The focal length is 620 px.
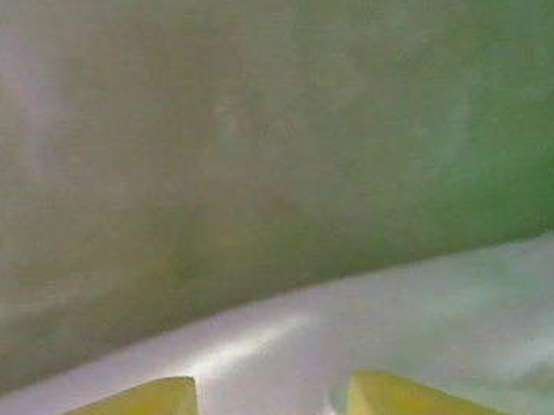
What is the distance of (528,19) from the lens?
0.13 metres

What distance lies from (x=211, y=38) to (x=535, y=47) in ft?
0.23

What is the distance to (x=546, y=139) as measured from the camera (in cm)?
13.4

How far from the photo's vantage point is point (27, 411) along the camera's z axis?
12.1cm

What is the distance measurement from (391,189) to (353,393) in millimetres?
50

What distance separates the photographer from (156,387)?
8.7 cm

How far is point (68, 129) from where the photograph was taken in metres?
0.11

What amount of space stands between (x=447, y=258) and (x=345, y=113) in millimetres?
38

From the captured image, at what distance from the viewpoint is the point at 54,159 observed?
113mm

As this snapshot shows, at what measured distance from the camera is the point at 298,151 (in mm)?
123

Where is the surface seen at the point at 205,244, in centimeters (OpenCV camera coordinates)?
(-1.4, 0.7, 12.3)

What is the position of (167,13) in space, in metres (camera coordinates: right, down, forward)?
(-0.021, -0.037, 0.112)

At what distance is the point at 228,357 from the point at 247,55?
0.06 meters

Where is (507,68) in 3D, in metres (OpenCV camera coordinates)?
(0.049, -0.030, 0.129)

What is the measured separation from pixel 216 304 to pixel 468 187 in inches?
2.31

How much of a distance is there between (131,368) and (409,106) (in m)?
0.08

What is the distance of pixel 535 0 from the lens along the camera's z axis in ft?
0.42

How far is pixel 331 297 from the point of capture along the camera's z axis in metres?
0.12
